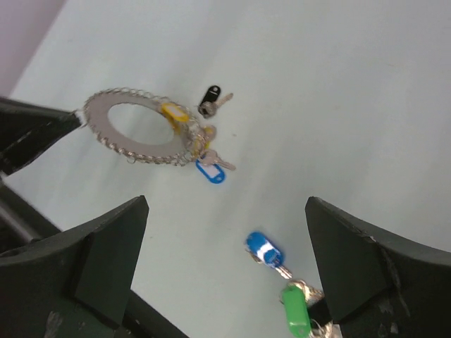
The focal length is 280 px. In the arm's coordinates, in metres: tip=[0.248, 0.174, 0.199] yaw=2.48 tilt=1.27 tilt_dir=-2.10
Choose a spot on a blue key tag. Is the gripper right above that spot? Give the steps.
Blue key tag: at (213, 172)
Spot straight below the gripper: (291, 239)
Error right in the image ≈ -0.095 m
Error up in the image ≈ 0.092 m
Image right, in the arm's axes = (cos(yaw), sin(yaw)) = (cos(2.48), sin(2.48)) = (-0.789, 0.614)
Image up, in the arm's axes = (-sin(yaw), cos(yaw)) = (-0.614, -0.789)
Move = error right * image right + error up * image up = -0.095 * (-0.789, 0.614) + 0.092 * (-0.614, -0.789) = (0.018, -0.131) m
Target = tip + move = (0.248, 0.174) + (0.018, -0.131) = (0.266, 0.043) m
Distance to move = sqrt(0.018^2 + (-0.131)^2) = 0.132 m
Lined up (within 0.02 m)? 0.132 >= 0.02, so no
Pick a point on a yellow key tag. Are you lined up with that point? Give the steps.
Yellow key tag: at (170, 109)
Spot straight below the gripper: (291, 239)
Error right in the image ≈ -0.152 m
Error up in the image ≈ 0.186 m
Image right, in the arm's axes = (cos(yaw), sin(yaw)) = (cos(2.48), sin(2.48)) = (-0.789, 0.614)
Image up, in the arm's axes = (-sin(yaw), cos(yaw)) = (-0.614, -0.789)
Move = error right * image right + error up * image up = -0.152 * (-0.789, 0.614) + 0.186 * (-0.614, -0.789) = (0.006, -0.240) m
Target = tip + move = (0.248, 0.174) + (0.006, -0.240) = (0.254, -0.066) m
Distance to move = sqrt(0.006^2 + (-0.240)^2) = 0.240 m
Lined up (within 0.02 m)? 0.240 >= 0.02, so no
